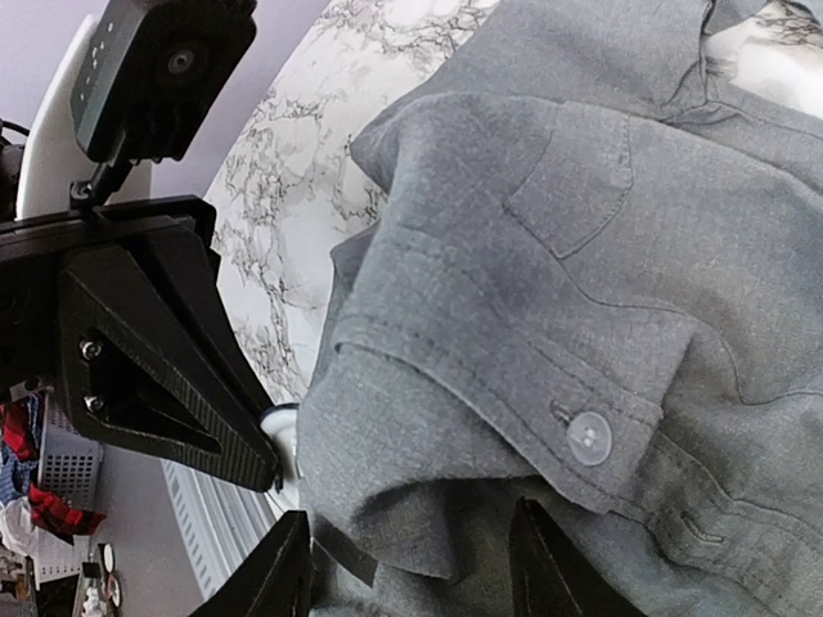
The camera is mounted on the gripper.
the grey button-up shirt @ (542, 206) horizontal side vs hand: Right.
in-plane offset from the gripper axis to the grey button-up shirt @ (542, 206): Right by 4.7 centimeters, up by 5.5 centimeters.
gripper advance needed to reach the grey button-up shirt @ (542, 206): 8.0 centimeters.
